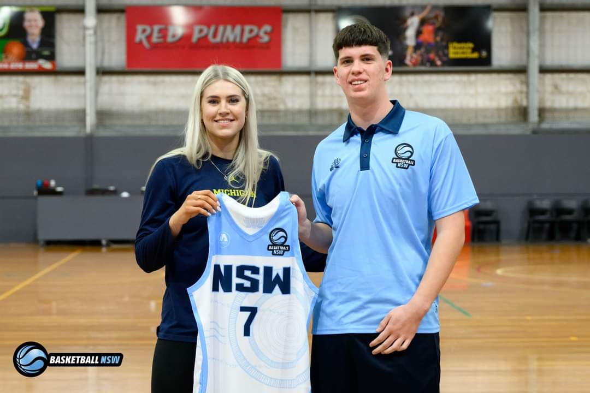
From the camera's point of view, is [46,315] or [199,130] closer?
[199,130]

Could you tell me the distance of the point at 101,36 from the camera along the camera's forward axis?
14570 mm

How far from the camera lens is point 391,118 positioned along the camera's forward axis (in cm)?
222

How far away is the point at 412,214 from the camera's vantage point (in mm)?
2164

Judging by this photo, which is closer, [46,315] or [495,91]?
[46,315]

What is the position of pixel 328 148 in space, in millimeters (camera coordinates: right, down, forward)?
(113, -162, 2326)

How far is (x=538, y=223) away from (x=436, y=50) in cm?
416

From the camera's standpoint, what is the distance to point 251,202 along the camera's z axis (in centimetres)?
248

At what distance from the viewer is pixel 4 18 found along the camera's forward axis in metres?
14.2

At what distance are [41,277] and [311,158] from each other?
6628mm

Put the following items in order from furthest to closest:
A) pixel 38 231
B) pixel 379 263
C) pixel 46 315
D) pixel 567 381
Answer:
pixel 38 231, pixel 46 315, pixel 567 381, pixel 379 263

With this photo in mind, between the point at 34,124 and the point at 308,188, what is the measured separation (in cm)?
591

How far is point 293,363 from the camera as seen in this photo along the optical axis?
7.65ft

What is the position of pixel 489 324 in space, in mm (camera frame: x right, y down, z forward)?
(1856, 1224, 6613)

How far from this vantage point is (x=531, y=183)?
1459 centimetres

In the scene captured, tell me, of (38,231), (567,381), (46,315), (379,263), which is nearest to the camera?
(379,263)

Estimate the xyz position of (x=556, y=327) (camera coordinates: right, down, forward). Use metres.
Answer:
(2.44, 1.23, 6.46)

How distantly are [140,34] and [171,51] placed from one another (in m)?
0.73

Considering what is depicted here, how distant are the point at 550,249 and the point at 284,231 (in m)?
11.8

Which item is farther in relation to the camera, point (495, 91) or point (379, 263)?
point (495, 91)

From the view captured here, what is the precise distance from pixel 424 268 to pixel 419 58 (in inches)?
509

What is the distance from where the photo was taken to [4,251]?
42.6ft

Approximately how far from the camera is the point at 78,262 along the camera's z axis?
11203mm
